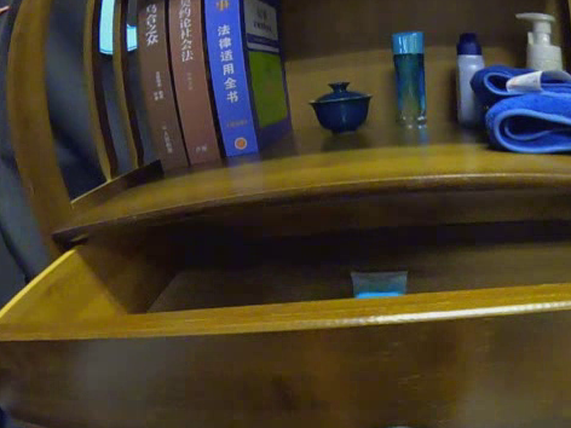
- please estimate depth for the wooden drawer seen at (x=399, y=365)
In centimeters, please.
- The depth is 10.5 cm.
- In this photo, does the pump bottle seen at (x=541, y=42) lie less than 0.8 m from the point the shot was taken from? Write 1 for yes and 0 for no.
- 1
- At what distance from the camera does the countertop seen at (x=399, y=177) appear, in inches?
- The camera is 8.8 in from the countertop seen at (x=399, y=177).
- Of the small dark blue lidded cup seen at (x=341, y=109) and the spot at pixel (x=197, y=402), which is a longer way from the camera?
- The small dark blue lidded cup seen at (x=341, y=109) is the farther one.
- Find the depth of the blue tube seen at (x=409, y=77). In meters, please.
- Its depth is about 0.424 m.
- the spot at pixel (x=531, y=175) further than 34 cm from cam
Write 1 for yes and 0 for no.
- 0
